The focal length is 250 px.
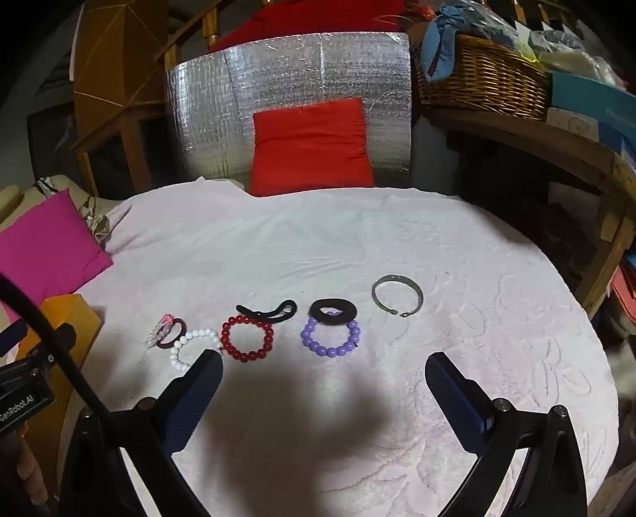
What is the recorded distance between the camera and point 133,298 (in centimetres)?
32.4

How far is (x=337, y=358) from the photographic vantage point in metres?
0.23

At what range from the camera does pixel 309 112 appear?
727 millimetres

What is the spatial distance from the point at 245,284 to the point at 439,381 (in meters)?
0.28

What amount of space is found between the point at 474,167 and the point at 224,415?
1116mm

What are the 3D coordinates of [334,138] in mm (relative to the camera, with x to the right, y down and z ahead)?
(42, -470, 715)

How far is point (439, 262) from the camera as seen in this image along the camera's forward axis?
33.3 cm

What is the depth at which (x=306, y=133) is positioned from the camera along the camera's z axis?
0.72 m

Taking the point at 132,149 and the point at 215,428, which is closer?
the point at 215,428

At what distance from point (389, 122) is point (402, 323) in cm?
84.5

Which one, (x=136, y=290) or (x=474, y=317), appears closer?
(x=474, y=317)

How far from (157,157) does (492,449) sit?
46.67 inches

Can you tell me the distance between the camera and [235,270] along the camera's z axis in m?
0.35

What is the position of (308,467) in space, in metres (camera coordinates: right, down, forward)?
(-0.010, 0.141, 0.145)

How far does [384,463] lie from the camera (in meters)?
0.14

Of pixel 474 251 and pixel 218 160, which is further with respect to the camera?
pixel 218 160

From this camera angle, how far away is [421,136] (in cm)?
79.7

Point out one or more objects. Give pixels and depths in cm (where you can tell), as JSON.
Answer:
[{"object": "red cushion", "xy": [312, 147], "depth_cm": 71.5}, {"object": "black fabric scrunchie", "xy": [333, 308], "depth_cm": 27.4}, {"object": "grey metal bangle", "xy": [398, 296]}, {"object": "glossy red bead bracelet", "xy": [247, 338]}, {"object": "pale pink embossed blanket", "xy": [398, 247], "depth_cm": 37.0}, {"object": "lilac bead bracelet", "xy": [331, 338]}]
